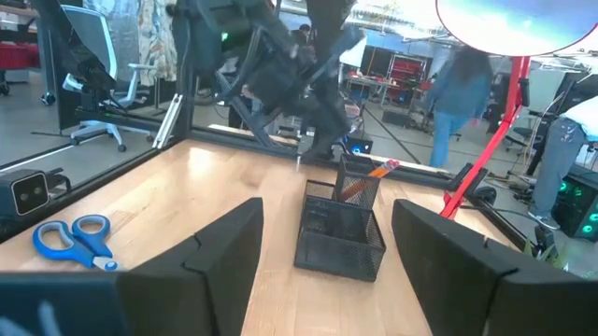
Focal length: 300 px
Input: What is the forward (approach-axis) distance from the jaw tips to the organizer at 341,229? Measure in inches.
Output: 12.8 inches.
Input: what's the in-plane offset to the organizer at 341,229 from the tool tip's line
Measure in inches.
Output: 2.3 inches right, 8.3 inches down.
